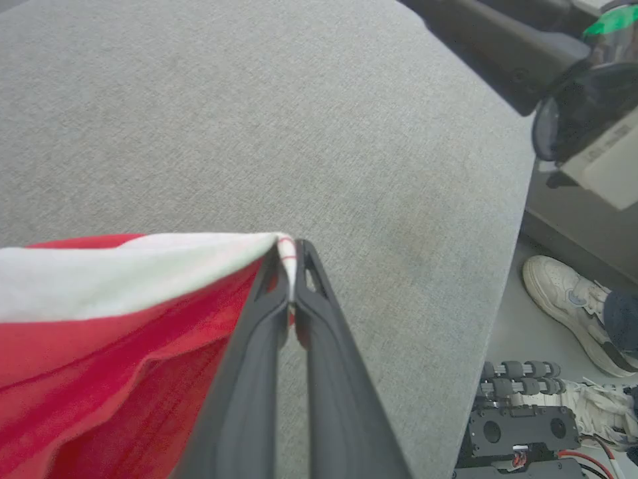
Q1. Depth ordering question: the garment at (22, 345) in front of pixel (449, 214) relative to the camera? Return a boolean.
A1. True

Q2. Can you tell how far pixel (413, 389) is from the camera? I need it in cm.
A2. The camera sees pixel (413, 389) at a depth of 20.6 cm.

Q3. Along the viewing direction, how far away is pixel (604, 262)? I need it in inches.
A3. The distance from the camera to pixel (604, 262) is 25.9 in.

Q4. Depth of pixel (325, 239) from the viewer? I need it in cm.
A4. Looking through the camera, pixel (325, 239) is about 21.9 cm away.

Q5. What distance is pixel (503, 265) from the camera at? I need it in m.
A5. From the viewpoint of this photo, pixel (503, 265) is 0.279 m away.

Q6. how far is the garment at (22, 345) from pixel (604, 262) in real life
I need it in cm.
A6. The estimated distance from the garment at (22, 345) to pixel (604, 262) is 85.4 cm.

